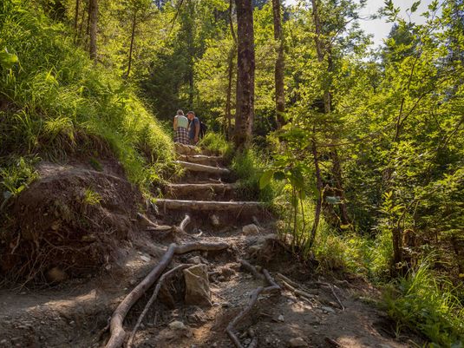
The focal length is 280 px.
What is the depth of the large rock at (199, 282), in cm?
255.3
